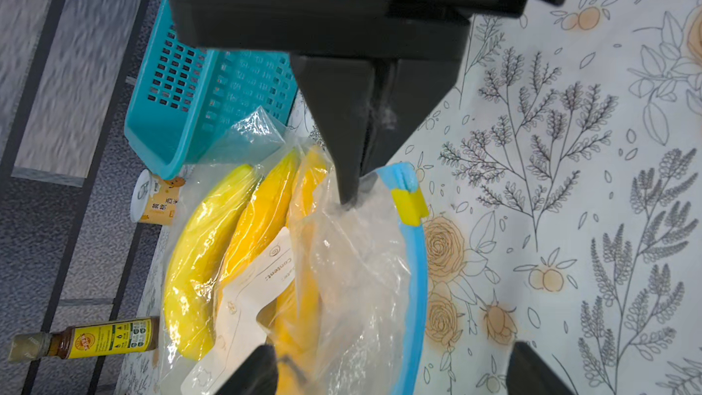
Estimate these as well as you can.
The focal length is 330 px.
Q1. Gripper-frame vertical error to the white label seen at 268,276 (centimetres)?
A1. down by 8.2

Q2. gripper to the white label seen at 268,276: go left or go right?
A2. left

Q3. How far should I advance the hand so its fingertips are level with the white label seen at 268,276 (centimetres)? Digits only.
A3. 11.8

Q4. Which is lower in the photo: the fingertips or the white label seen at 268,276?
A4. the fingertips

